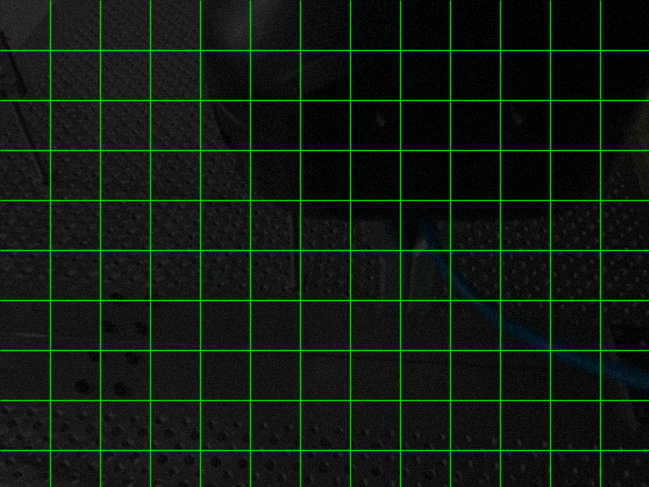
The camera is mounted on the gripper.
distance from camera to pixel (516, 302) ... 572 mm
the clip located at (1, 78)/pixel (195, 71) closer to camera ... the clip located at (1, 78)
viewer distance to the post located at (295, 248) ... 550 mm
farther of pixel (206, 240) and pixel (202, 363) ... pixel (206, 240)
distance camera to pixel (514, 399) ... 502 mm
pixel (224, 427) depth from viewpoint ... 484 mm
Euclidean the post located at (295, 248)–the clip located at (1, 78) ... 317 mm
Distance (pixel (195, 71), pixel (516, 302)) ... 521 mm
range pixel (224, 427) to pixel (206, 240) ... 207 mm
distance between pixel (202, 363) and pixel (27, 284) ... 188 mm
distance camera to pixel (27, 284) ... 581 mm
